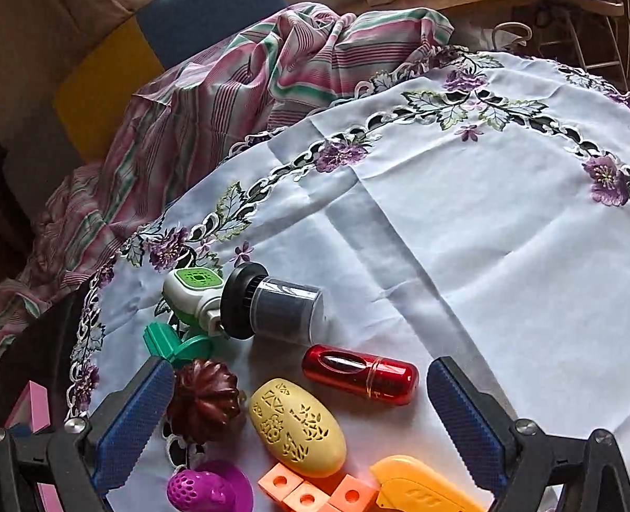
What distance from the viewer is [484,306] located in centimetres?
18.8

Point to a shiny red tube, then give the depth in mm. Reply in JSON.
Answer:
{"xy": [362, 375], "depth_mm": 174}

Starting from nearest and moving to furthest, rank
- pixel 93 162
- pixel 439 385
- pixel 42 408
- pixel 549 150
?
1. pixel 439 385
2. pixel 549 150
3. pixel 42 408
4. pixel 93 162

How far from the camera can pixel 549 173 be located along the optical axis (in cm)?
22.3

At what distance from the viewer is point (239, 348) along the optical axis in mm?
247

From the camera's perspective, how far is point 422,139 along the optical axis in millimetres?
310

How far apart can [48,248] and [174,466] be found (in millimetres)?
741

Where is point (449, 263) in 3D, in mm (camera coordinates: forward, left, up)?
(219, -98, -5)

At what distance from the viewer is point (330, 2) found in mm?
841

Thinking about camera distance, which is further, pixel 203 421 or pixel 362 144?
pixel 362 144

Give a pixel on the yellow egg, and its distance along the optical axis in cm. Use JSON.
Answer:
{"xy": [296, 427], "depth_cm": 16.4}

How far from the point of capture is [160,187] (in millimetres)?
567

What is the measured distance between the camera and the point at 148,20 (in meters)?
0.620

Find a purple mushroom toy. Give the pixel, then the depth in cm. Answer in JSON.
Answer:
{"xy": [213, 495], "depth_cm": 14.9}

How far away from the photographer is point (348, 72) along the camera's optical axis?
408 mm

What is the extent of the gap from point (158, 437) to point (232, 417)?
0.093m

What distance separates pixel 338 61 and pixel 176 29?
1.891ft

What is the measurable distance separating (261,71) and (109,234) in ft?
1.460

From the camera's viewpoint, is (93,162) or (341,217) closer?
(341,217)

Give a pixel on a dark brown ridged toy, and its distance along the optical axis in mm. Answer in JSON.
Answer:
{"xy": [202, 398], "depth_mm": 189}

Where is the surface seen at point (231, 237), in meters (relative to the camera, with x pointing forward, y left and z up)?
(0.332, 0.089, 0.019)
